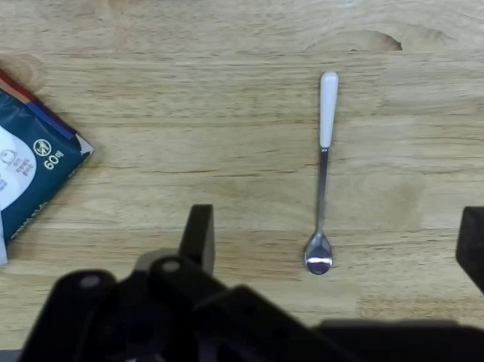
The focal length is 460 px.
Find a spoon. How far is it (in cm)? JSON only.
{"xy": [323, 172], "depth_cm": 38.1}
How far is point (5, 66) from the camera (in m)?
0.354
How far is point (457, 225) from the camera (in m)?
0.402
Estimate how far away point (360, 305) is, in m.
0.426
